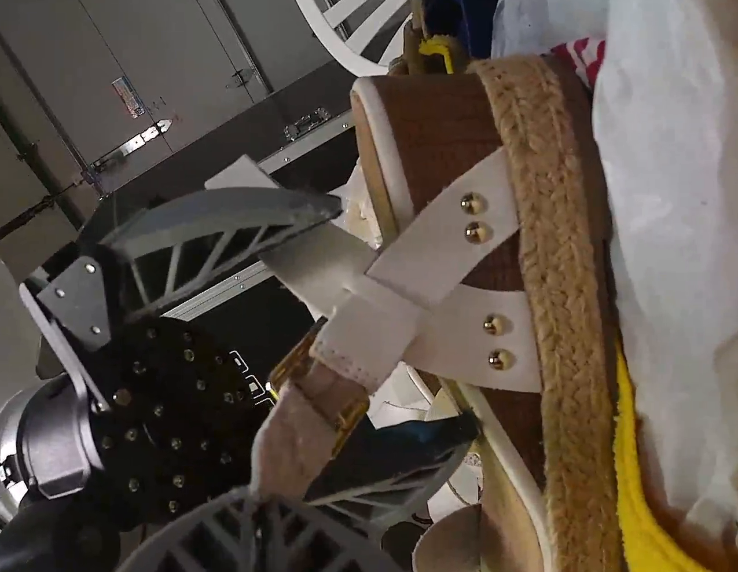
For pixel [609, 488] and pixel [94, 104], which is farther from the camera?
pixel [94, 104]
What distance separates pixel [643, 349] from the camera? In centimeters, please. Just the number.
14.2
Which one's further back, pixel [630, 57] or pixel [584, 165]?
pixel [584, 165]
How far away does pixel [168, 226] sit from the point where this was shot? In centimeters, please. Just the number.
14.7
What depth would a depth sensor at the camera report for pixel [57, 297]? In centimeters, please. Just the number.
15.9
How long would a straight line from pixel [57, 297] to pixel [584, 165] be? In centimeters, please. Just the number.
15.3
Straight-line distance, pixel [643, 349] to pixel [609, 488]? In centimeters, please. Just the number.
4.4
